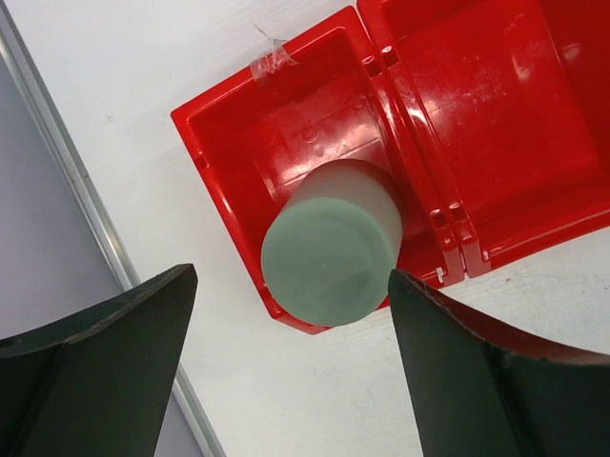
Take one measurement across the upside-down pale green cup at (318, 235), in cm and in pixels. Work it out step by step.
Real span: about 5.7 cm
Edge pixels: (273, 221), (396, 261)
Span in the image = sqrt((396 - 273)^2 + (261 - 221)^2) = 129 px
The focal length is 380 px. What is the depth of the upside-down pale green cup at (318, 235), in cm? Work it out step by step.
Distance from the camera = focal length * real span / span in the image = 380 * 5.7 / 129 = 16.8 cm
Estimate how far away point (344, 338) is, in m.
0.315
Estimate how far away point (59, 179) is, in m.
0.366
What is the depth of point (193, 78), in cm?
29.4
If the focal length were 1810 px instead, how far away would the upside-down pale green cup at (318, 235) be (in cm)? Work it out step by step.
Distance from the camera = focal length * real span / span in the image = 1810 * 5.7 / 129 = 80.0 cm
